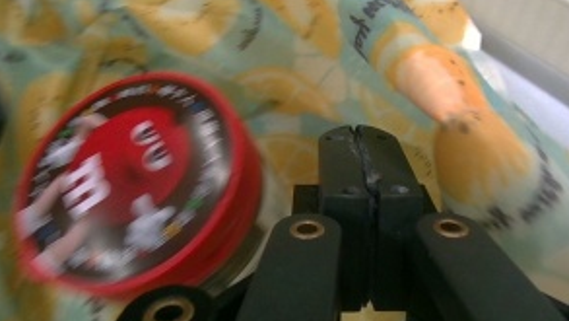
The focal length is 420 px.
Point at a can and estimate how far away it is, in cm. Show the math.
Location: (136, 203)
Edge pixels: (13, 203), (261, 167)
Apparent size = √((261 - 13)² + (203 - 167)²) = 251 px
Physical size ≈ 6.6 cm
Distance = focal length × physical size / apparent size = 420 × 6.6 / 251 = 11.0 cm
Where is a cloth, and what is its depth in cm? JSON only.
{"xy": [74, 2], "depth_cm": 17.5}
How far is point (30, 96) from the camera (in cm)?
16.7
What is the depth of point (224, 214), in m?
0.102
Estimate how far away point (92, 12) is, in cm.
17.5
